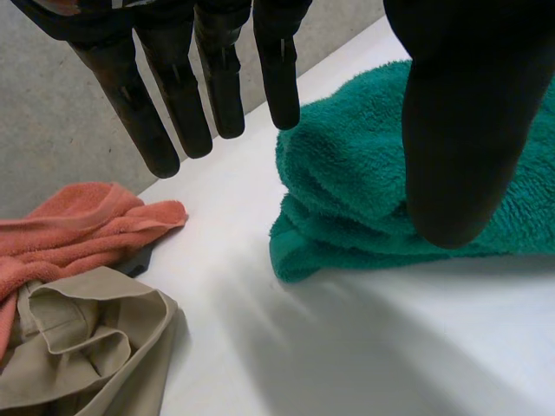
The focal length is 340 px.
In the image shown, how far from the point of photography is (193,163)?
0.656m

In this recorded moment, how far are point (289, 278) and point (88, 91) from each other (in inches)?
22.50

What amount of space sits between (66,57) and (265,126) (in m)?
0.366

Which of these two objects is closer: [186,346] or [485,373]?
[485,373]

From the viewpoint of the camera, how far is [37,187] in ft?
2.028

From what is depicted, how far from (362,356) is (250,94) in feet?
2.168

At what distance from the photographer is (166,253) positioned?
1.287 feet

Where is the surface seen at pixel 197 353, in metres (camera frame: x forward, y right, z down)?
(0.243, -0.058, 0.102)

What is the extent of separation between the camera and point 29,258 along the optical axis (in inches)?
14.31

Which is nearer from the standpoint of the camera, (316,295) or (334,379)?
(334,379)

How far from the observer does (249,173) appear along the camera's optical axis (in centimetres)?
45.6

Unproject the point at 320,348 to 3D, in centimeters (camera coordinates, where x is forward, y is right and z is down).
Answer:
(20.1, 2.5, 8.2)

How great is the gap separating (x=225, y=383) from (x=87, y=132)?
0.585 metres

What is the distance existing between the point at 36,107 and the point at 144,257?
0.399m

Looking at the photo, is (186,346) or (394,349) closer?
(394,349)

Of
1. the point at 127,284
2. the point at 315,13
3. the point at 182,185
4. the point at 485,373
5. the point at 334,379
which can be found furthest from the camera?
the point at 315,13

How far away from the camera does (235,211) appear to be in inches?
15.26

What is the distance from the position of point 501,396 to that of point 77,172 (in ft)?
2.308

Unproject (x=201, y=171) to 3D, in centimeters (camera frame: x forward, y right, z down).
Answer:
(58.2, -13.1, -6.8)

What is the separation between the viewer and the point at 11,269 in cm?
34.0

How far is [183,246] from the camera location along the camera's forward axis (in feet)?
1.263

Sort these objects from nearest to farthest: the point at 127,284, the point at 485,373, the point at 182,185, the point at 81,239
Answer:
the point at 485,373
the point at 127,284
the point at 81,239
the point at 182,185

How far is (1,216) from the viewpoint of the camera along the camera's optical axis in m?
0.606
